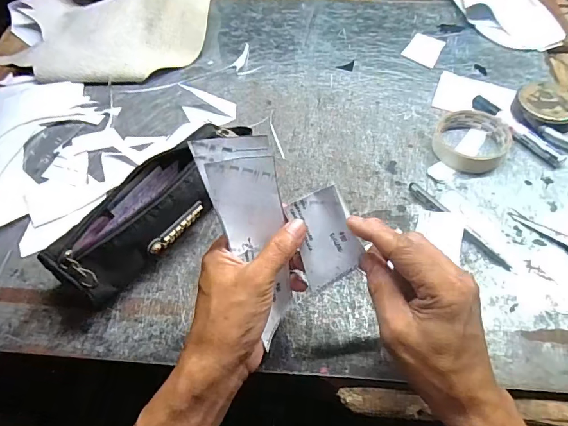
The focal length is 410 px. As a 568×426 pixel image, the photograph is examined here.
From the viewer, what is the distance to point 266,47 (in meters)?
0.634

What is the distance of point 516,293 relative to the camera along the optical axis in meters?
0.385

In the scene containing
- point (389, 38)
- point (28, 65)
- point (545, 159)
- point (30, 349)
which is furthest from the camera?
point (389, 38)

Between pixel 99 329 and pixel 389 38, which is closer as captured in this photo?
pixel 99 329

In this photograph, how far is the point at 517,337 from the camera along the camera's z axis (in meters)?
0.360

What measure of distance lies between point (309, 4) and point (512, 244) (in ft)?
1.691

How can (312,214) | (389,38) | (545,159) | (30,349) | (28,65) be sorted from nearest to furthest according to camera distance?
(312,214) < (30,349) < (545,159) < (28,65) < (389,38)

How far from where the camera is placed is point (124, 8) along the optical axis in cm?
65.6

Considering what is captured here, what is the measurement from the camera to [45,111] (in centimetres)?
54.7

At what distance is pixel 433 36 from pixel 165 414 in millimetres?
633

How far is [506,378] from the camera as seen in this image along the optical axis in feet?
1.111

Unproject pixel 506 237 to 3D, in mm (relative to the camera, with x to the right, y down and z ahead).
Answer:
(228, 25, 422)

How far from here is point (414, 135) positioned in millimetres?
515

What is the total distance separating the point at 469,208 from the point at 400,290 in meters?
0.210

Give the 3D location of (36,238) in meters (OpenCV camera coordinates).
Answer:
(-0.265, 0.028, 0.440)

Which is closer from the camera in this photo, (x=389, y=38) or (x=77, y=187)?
(x=77, y=187)

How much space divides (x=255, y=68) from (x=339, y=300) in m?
0.374

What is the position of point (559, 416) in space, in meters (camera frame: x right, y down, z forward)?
(0.220, 0.162, 0.328)

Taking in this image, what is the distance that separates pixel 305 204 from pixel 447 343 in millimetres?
139

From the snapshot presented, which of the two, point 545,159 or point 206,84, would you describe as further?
point 206,84

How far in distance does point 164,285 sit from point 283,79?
33.8cm

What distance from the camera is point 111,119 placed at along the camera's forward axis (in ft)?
1.778

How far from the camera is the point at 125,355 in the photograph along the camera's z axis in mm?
366
